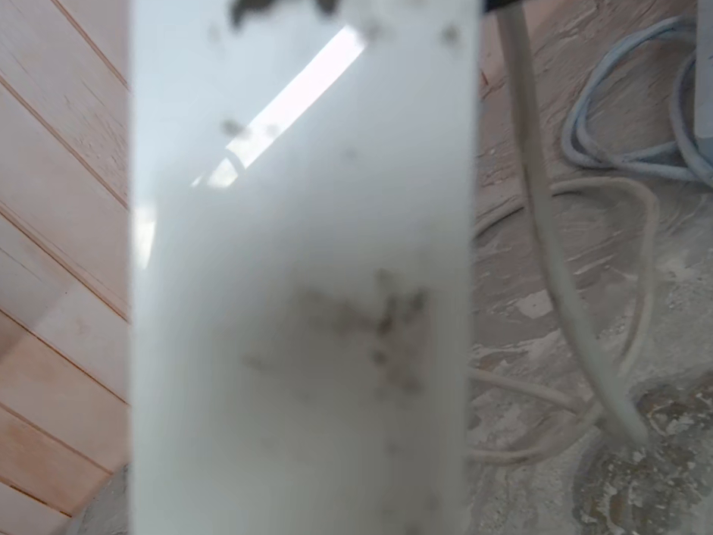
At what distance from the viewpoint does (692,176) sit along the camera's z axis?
0.321m

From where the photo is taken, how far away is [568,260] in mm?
344

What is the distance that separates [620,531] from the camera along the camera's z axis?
0.758 ft

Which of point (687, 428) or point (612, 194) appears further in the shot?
point (612, 194)

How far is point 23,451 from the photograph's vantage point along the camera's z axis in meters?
0.424

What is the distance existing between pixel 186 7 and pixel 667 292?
1.002 ft

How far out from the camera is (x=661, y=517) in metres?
0.228

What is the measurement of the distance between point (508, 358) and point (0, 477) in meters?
0.453

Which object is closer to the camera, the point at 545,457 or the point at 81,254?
the point at 545,457

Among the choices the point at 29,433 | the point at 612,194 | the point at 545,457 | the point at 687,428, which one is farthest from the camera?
the point at 29,433

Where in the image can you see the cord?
[561, 273]

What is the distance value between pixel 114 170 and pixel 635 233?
38.0 centimetres

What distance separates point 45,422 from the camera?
0.429m

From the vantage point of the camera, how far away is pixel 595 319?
0.307m

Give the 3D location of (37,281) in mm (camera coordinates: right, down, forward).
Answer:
(-270, 11, 403)

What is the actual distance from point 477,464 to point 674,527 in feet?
0.300

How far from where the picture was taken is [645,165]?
34.3 centimetres

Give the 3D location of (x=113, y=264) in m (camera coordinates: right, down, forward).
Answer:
(-0.216, -0.002, 0.431)
